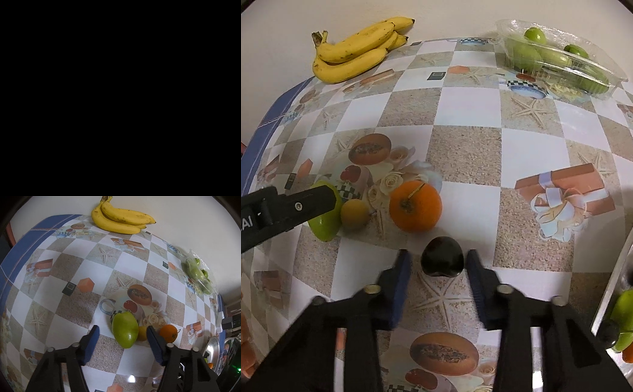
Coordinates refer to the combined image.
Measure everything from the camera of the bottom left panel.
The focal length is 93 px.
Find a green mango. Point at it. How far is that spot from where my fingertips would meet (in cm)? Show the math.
Where the fingertips would meet: pixel (121, 326), depth: about 13.1 cm
Green mango: pixel (125, 330), depth: about 11.7 cm
Forward = object depth - fingertip depth = 11.7 - 13.1 = -1.4 cm
Right of the fingertips: about 0.5 cm
Down from the fingertips: about 0.2 cm
Total distance = sqrt(forward^2 + right^2 + down^2) = sqrt((-1.4)^2 + 0.5^2 + 0.2^2) = 1.5 cm
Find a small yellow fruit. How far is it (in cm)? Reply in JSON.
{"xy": [142, 333], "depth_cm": 13.6}
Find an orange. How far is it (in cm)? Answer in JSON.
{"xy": [168, 333], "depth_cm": 13.8}
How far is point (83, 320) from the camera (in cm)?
13.8
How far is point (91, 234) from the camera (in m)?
0.197
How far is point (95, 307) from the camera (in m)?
0.149
